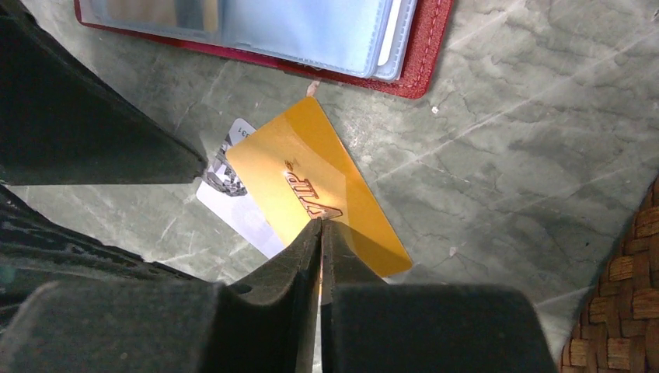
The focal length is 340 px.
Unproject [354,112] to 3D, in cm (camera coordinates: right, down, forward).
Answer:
(0.7, -2.8, 13.1)

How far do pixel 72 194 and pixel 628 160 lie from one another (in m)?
0.282

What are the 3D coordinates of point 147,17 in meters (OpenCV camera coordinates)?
(-0.075, -0.067, 0.133)

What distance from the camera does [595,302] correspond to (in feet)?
0.386

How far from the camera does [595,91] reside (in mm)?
104

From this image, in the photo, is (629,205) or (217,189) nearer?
(629,205)

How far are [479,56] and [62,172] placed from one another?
17.0cm

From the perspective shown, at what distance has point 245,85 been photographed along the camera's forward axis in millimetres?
143

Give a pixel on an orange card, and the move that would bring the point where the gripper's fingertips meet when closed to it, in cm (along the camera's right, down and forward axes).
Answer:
(312, 176), offset (-0.5, -2.3, -0.1)

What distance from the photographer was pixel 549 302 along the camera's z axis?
0.439 ft

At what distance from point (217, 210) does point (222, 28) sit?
89 millimetres

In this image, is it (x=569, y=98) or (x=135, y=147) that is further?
(x=135, y=147)

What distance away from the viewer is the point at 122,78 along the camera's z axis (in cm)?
16.3

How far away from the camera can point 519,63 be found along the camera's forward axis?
0.353ft

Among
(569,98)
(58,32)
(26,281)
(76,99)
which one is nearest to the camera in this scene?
(26,281)

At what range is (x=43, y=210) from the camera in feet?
0.752

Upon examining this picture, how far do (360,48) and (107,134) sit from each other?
11.1 centimetres

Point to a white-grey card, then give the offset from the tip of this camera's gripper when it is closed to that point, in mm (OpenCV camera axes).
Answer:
[232, 206], offset (-46, -8, 20)

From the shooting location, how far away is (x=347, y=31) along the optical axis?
4.28 inches

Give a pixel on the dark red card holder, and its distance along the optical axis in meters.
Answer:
(423, 47), 0.110 meters
